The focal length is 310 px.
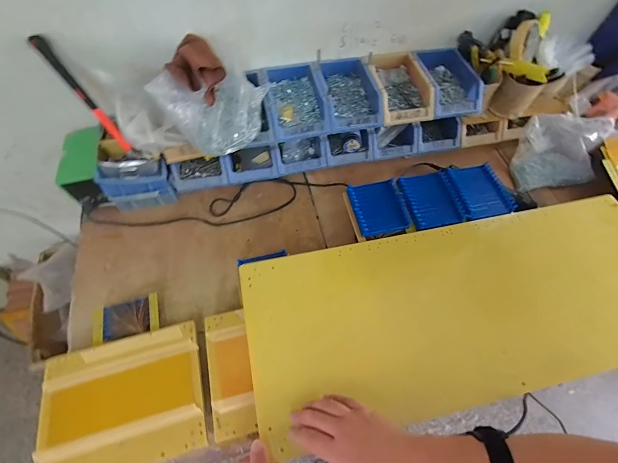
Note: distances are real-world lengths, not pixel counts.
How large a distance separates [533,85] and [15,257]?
1732 millimetres

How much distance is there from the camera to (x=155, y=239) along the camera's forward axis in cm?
70.3

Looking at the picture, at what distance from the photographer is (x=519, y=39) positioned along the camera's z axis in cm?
72.2

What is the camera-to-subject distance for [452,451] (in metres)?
0.33

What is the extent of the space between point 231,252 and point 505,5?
2.713 ft

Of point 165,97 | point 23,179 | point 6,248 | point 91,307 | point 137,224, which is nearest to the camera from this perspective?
point 165,97

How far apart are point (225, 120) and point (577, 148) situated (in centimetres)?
85.9

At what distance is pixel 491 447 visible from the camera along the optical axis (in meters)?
0.32

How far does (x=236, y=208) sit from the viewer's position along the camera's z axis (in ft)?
2.46

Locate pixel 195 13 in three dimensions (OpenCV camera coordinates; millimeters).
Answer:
(-218, -416, 590)

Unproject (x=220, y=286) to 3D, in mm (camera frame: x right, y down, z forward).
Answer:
(-185, 115, 644)

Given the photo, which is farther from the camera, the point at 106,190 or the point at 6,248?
the point at 6,248

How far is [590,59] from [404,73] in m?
0.47

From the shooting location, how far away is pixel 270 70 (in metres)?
0.71

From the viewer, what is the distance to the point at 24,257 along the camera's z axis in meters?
1.18

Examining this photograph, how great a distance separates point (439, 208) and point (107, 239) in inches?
28.94

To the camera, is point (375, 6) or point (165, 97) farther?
point (375, 6)

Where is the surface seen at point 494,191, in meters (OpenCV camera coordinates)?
(0.409, -0.087, 0.678)

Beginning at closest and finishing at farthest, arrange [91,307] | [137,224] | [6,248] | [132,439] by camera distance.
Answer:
[132,439], [91,307], [137,224], [6,248]

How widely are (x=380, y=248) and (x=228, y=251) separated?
33.1 centimetres

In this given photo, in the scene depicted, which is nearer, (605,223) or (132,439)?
(132,439)

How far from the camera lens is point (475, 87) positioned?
2.379 feet

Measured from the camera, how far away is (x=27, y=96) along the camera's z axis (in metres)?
0.74
